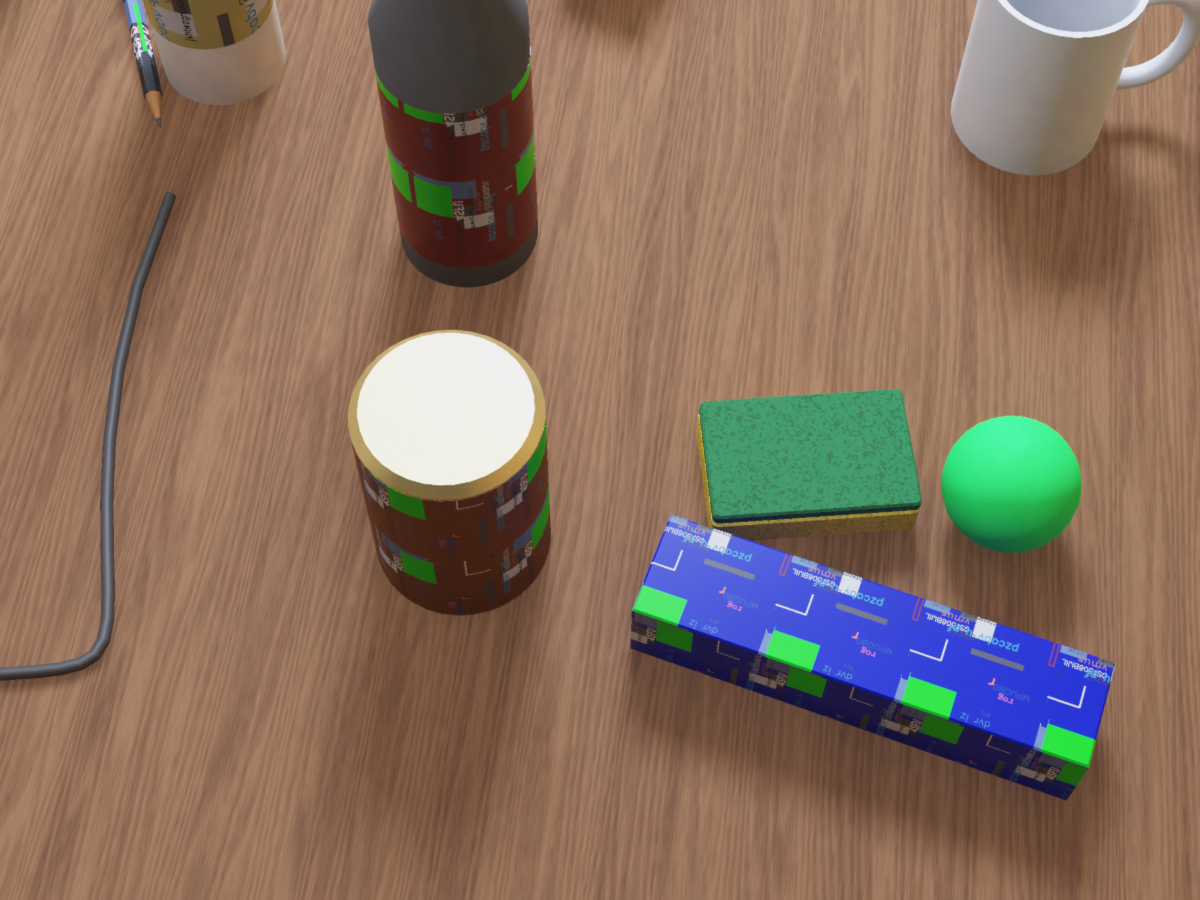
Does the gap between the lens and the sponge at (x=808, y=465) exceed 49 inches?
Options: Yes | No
No
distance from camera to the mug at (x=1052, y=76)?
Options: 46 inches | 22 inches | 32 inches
32 inches
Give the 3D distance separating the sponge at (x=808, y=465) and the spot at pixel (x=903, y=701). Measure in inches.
5 inches
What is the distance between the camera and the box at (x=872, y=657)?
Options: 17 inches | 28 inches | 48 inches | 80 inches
28 inches
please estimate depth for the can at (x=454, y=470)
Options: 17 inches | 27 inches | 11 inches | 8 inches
27 inches
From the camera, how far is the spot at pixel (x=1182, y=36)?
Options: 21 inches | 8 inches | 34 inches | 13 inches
34 inches
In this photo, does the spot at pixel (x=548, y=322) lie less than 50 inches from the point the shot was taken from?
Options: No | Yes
Yes
